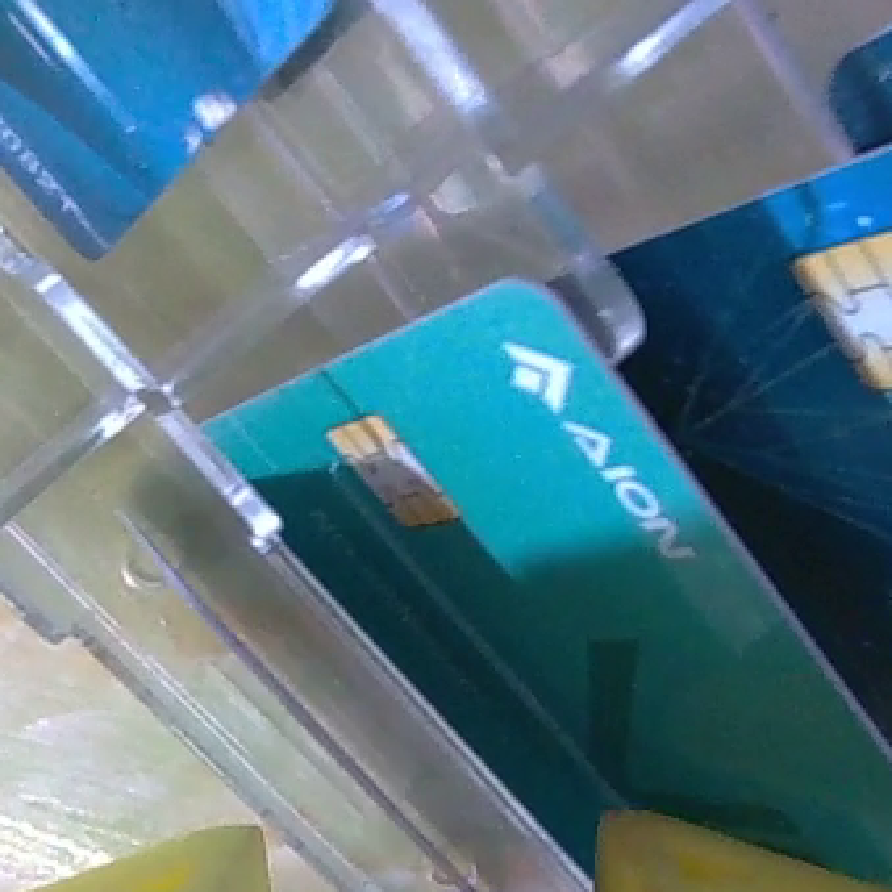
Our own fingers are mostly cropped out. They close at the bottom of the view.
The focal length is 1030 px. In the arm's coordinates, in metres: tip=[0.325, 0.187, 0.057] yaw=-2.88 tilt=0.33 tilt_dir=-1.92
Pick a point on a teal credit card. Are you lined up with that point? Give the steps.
Teal credit card: pixel (467, 477)
Spot straight below the gripper: (363, 687)
Offset right in the image ≈ 0.001 m
Offset up in the image ≈ 0.038 m
Image right, in the arm's axes = (cos(yaw), sin(yaw)) = (cos(-2.88), sin(-2.88)) = (-0.966, -0.259)
Image up, in the arm's axes = (-sin(yaw), cos(yaw)) = (0.259, -0.966)
Move = offset right · image right + offset up · image up = 0.001 · (-0.966, -0.259) + 0.038 · (0.259, -0.966) = (0.009, -0.037) m
New position = tip + move = (0.325, 0.187) + (0.009, -0.037) = (0.334, 0.150) m
Length of the move = √(0.009² + (-0.037)²) = 0.038 m
Lined up (within 0.02 m)? 0.038 ≥ 0.02, so no
